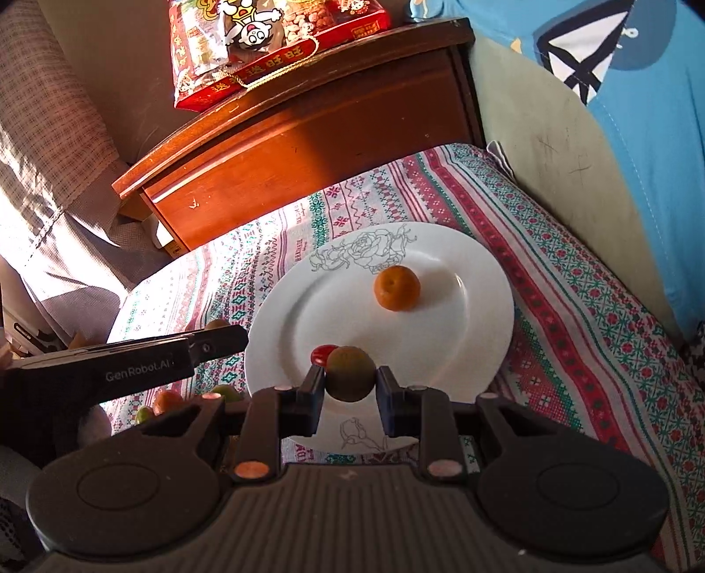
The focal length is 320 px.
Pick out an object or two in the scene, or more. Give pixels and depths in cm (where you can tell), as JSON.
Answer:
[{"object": "orange mandarin", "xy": [396, 288], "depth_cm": 22.2}, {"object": "small red tomato", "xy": [321, 354]}, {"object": "white plate", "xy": [463, 326], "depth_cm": 20.5}, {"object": "greenish-orange mandarin", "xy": [351, 373], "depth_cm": 13.5}]

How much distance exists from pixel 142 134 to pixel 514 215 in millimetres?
874

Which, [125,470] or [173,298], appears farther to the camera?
[173,298]

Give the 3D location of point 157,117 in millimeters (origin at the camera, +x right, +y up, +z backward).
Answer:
(-486, 459, -644)

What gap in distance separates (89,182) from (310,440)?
654 mm

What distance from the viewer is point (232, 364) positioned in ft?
0.893

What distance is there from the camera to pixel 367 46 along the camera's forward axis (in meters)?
0.263

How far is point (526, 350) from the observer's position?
17.9 centimetres

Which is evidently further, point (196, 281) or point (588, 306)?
point (196, 281)

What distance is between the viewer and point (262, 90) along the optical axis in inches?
11.43

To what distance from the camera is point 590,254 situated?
19.0 centimetres

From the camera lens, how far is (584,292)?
0.172 metres

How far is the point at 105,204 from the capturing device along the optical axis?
0.503m

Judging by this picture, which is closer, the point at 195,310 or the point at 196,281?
the point at 195,310

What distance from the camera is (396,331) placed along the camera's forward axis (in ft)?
0.740

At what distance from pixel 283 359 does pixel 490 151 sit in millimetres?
318

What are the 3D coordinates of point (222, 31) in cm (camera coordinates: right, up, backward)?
(-20.0, 42.4, -36.9)

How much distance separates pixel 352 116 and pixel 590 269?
287mm
